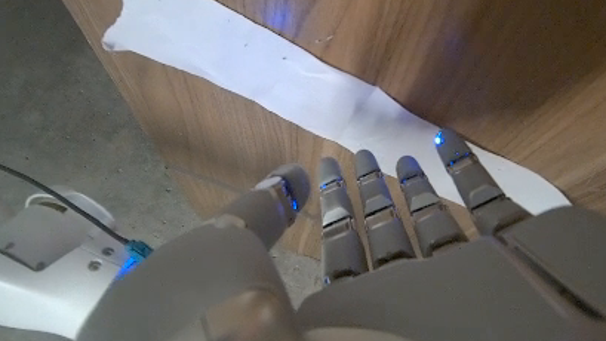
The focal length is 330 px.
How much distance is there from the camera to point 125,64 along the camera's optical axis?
31.3 centimetres

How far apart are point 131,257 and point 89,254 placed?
0.027m

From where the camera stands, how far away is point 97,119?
2.610ft

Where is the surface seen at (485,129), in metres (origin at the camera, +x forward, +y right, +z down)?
(0.218, 0.126, -0.026)

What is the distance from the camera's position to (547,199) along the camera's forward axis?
0.835 ft

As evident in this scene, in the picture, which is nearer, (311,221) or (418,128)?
(418,128)

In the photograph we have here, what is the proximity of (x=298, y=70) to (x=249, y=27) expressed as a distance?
0.134ft

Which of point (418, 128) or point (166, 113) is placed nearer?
point (418, 128)

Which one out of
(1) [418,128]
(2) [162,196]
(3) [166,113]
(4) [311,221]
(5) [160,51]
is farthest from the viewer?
(2) [162,196]

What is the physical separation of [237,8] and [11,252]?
0.726ft

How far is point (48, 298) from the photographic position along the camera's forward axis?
23.9cm

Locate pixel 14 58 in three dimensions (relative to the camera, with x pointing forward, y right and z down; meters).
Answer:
(0.842, -0.672, -0.241)

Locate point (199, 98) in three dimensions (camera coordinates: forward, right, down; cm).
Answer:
(31.7, -9.4, -6.1)

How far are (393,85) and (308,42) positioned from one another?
6.1 centimetres

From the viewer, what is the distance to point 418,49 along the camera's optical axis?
187 millimetres

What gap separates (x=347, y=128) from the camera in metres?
0.272

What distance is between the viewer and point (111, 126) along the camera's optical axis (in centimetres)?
78.9

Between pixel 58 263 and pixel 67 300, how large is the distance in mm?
26

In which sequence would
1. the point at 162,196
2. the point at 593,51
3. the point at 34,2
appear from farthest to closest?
the point at 34,2
the point at 162,196
the point at 593,51

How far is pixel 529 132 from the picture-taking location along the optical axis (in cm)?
20.6

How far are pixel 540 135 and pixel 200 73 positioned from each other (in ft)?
0.842

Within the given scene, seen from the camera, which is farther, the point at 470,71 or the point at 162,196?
the point at 162,196

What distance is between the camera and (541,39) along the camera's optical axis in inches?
6.11
